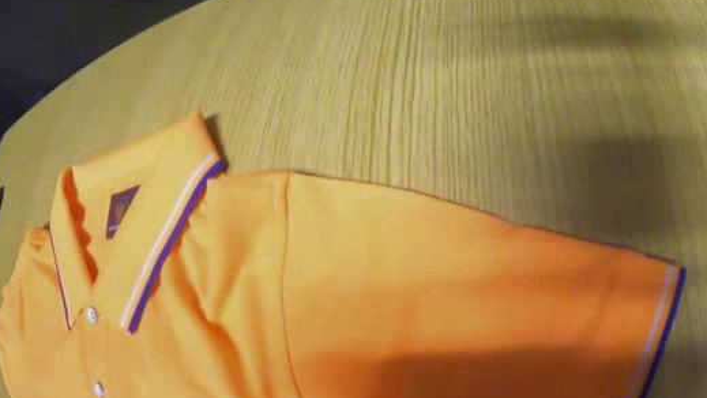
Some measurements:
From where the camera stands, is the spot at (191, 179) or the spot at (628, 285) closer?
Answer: spot at (628, 285)
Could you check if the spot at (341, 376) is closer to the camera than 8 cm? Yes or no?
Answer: No.
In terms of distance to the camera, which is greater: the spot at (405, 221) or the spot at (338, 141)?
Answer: spot at (338, 141)
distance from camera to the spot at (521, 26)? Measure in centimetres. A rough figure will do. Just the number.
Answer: 18
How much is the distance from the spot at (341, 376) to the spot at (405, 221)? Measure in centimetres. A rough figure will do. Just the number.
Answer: 7
